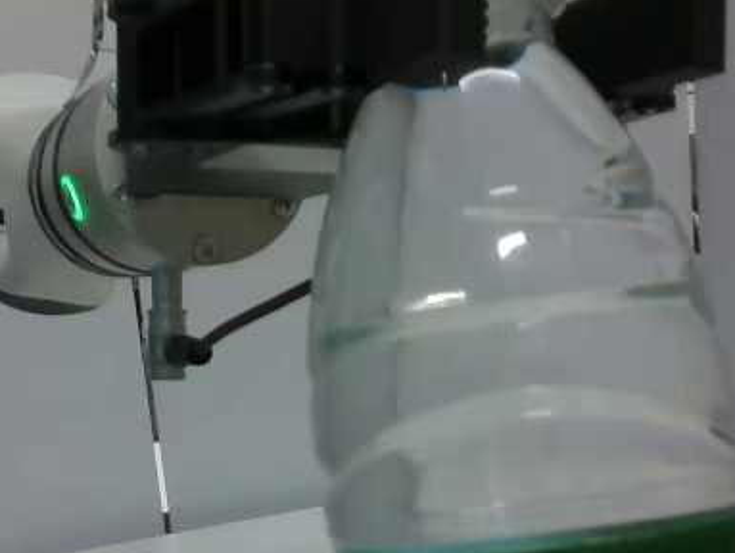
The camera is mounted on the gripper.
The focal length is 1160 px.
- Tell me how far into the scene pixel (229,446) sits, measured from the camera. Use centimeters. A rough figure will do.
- 80 cm
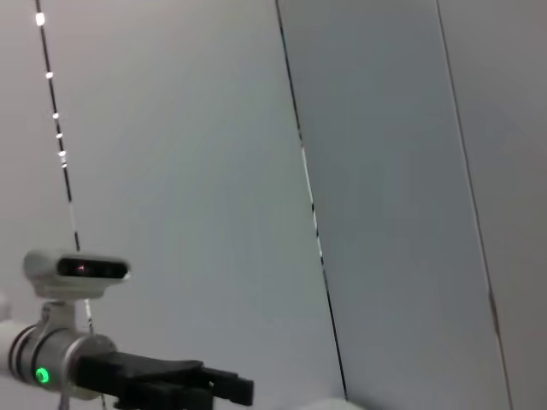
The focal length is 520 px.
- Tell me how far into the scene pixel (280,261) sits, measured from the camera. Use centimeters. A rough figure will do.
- 91 cm
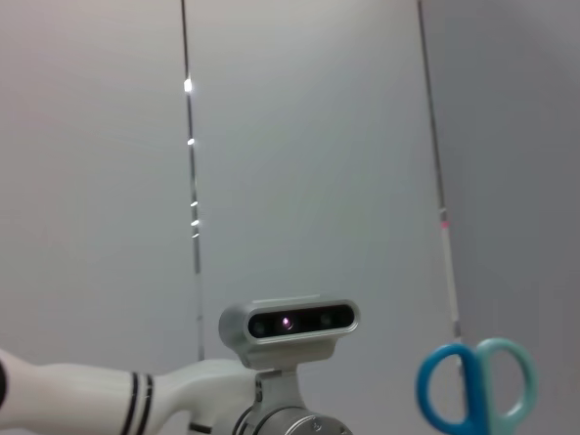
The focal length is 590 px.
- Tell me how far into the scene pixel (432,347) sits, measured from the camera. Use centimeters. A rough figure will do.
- 92 cm
